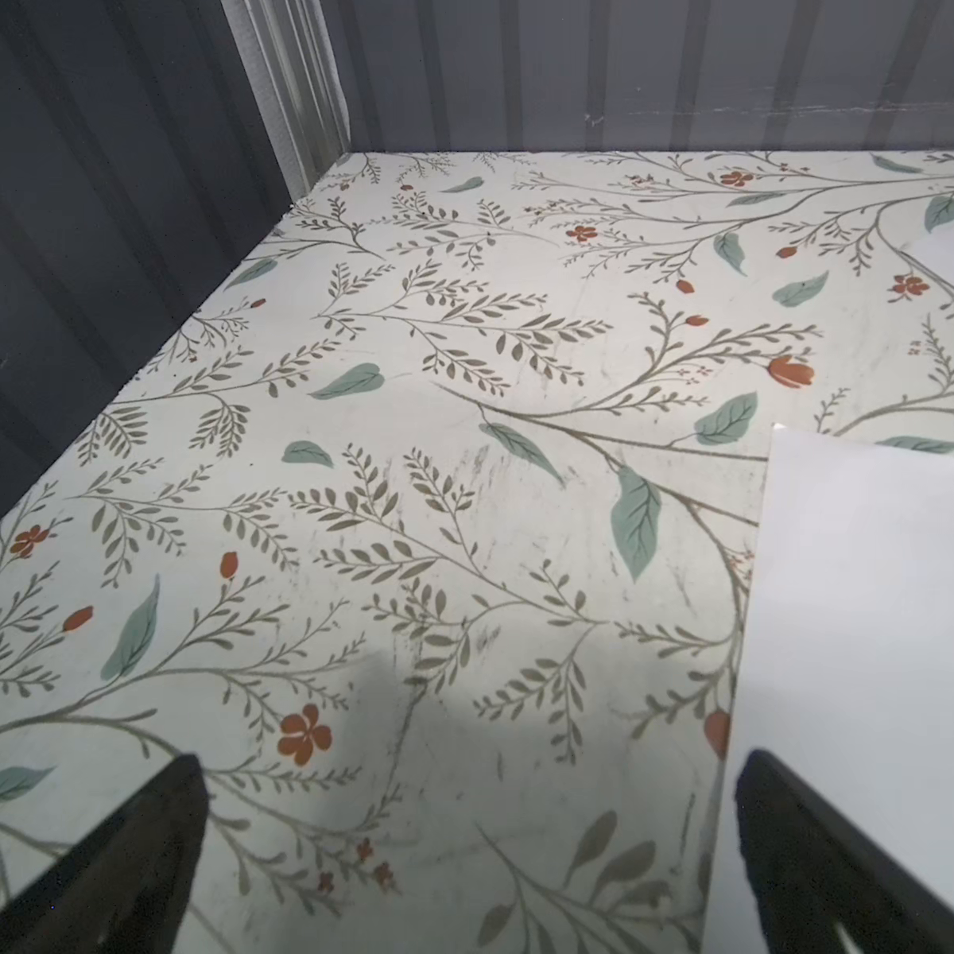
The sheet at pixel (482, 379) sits 6.1 in from the gripper's fingertips.
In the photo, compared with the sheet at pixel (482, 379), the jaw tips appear lower.
